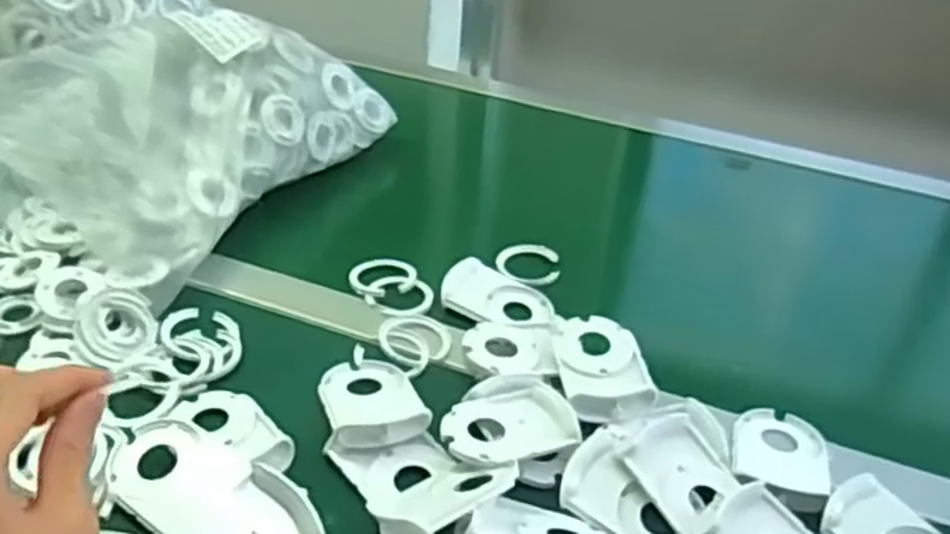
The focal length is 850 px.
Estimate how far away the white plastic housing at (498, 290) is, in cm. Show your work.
Endpoints: (446, 272), (549, 324)
Real span ≈ 8.7 cm
Apparent span = √((549 − 446)² + (324 − 272)²) = 115 px
Distance from the camera = focal length × real span / apparent span = 850 × 8.7 / 115 = 64.3 cm
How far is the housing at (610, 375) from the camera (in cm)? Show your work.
Endpoints: (576, 317), (612, 420)
Real span ≈ 7.4 cm
Apparent span = √((612 − 576)² + (420 − 317)²) = 109 px
Distance from the camera = focal length × real span / apparent span = 850 × 7.4 / 109 = 57.7 cm
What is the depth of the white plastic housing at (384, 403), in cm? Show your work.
Endpoints: (354, 347), (414, 437)
Real span ≈ 7.0 cm
Apparent span = √((414 − 354)² + (437 − 347)²) = 108 px
Distance from the camera = focal length × real span / apparent span = 850 × 7.0 / 108 = 55.1 cm
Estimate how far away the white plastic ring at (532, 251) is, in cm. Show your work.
Endpoints: (494, 261), (559, 261)
Real span ≈ 5.3 cm
Apparent span = 559 − 494 = 65 px
Distance from the camera = focal length × real span / apparent span = 850 × 5.3 / 65 = 69.3 cm
